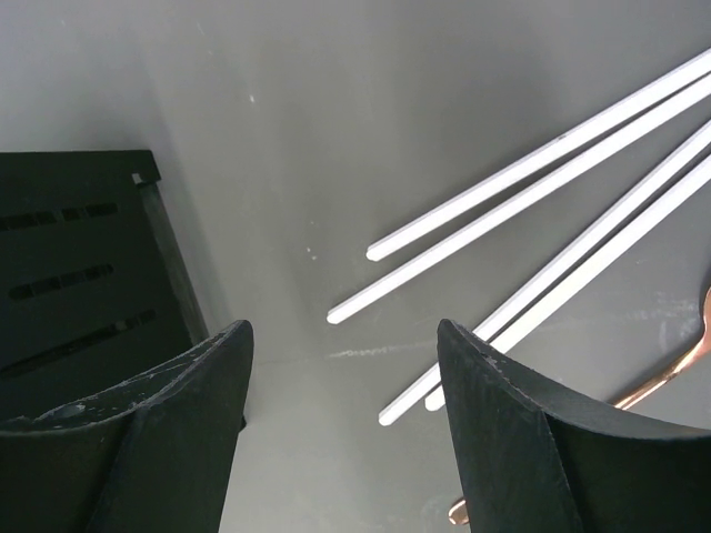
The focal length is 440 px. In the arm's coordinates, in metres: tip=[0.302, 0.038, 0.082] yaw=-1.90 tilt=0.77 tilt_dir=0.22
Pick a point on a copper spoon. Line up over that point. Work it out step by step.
Copper spoon: pixel (670, 372)
Going straight down, the gripper lands at: (411, 282)
Error right in the image: about 0.108 m
Error up in the image: about -0.023 m
Image right, in the arm's axes = (cos(yaw), sin(yaw)) = (cos(-1.90), sin(-1.90)) = (-0.323, -0.946)
Image up, in the arm's axes = (-sin(yaw), cos(yaw)) = (0.946, -0.323)
Move = error right * image right + error up * image up = 0.108 * (-0.323, -0.946) + (-0.023) * (0.946, -0.323) = (-0.057, -0.095) m
Target = tip + move = (0.302, 0.038) + (-0.057, -0.095) = (0.245, -0.057) m
Length of the move = sqrt((-0.057)^2 + (-0.095)^2) = 0.111 m
Lined up before moving (within 0.02 m)? 0.111 >= 0.02, so no
